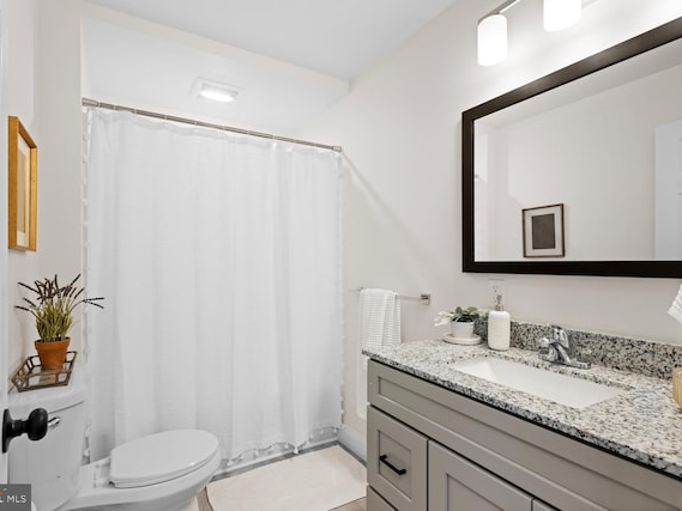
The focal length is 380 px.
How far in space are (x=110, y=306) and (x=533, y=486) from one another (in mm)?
1830

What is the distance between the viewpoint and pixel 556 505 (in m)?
0.84

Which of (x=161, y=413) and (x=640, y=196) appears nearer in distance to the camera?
(x=640, y=196)

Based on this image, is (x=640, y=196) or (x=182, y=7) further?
(x=182, y=7)

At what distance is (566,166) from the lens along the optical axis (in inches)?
53.7

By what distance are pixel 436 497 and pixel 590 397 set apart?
54cm

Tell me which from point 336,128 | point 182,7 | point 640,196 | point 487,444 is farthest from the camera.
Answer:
point 336,128

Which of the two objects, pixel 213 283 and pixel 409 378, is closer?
pixel 409 378

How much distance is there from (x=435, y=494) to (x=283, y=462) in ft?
4.51

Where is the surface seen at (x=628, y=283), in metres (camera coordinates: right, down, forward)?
(0.92, 0.09, 1.22)

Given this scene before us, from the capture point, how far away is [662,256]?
1138 millimetres

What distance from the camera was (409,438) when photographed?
1234 mm

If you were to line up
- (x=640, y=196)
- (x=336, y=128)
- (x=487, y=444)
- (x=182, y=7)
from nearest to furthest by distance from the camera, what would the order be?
(x=487, y=444) < (x=640, y=196) < (x=182, y=7) < (x=336, y=128)

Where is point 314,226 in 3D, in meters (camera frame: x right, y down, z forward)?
(-0.17, -0.18, 2.41)

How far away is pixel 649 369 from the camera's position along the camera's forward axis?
3.73 ft

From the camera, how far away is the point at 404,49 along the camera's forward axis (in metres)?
2.08

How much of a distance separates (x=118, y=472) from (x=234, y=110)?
92.4 inches

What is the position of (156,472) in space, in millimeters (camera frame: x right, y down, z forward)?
(-722, 846, 1446)

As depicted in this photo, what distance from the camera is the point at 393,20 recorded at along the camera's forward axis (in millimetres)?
1928

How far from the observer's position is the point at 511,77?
155 centimetres

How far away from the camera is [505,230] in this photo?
61.3 inches

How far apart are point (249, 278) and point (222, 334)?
35cm

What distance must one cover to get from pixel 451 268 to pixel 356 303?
80 centimetres
